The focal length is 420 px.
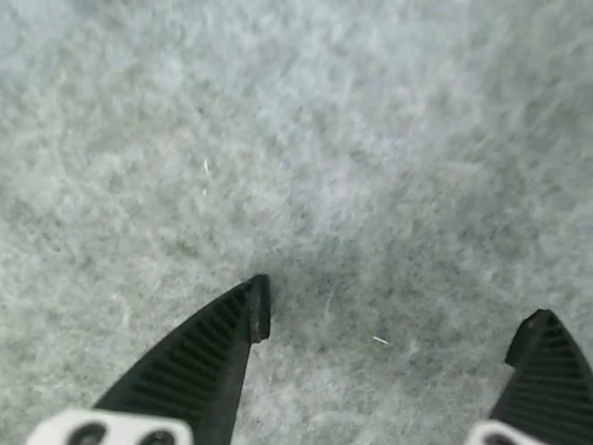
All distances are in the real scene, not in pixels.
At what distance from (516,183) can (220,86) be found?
81 mm

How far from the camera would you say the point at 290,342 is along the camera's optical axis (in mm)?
126

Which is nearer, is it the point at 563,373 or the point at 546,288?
the point at 563,373

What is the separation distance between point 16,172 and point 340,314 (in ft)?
0.31

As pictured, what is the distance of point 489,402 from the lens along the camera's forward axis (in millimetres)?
135

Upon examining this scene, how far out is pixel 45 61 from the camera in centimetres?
10.0

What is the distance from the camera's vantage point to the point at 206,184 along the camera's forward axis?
11.1 cm

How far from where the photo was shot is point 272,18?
98mm

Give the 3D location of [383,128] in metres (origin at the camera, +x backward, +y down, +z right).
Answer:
(-0.107, -0.024, 0.020)

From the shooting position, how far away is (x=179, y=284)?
0.12 m

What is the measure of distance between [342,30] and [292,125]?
0.99 inches

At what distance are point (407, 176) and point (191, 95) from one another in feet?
0.19

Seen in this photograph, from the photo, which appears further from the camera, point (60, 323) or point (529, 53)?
point (60, 323)

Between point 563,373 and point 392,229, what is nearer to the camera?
point 563,373

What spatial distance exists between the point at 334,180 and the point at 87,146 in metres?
0.06

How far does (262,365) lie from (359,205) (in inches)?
2.28

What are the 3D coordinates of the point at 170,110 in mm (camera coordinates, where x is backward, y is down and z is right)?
(-105, -28, -33)

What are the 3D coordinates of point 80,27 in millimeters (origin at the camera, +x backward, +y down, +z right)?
(-98, -46, -53)

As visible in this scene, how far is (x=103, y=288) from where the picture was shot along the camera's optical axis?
11.9 centimetres

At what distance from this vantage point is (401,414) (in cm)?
13.5

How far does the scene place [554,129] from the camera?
4.26 inches
